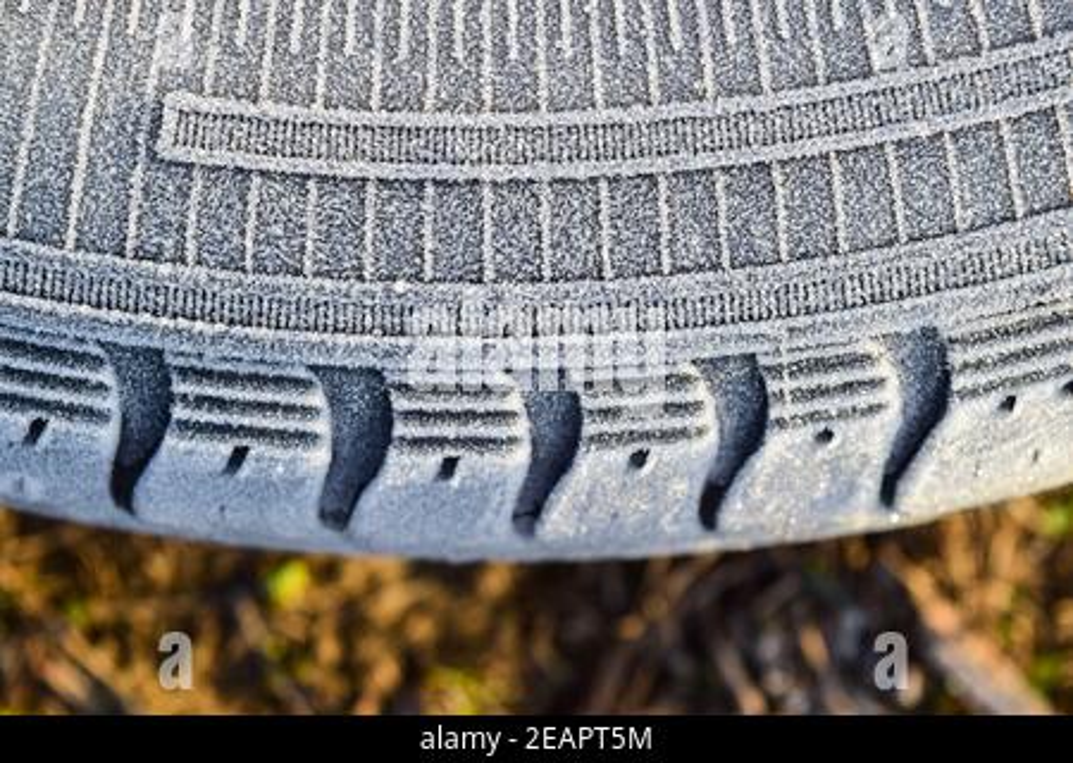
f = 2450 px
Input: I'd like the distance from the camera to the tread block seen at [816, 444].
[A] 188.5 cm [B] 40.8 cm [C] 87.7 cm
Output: B
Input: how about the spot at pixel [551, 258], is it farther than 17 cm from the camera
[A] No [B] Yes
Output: B
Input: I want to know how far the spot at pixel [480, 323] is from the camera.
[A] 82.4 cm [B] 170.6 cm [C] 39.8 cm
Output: C
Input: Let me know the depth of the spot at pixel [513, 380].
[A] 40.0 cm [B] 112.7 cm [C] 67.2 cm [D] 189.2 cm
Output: A
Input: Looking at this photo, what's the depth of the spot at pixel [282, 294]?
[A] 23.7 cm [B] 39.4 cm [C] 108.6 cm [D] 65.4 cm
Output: B
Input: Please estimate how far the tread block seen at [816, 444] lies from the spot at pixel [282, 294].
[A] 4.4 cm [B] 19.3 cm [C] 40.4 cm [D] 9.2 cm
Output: D
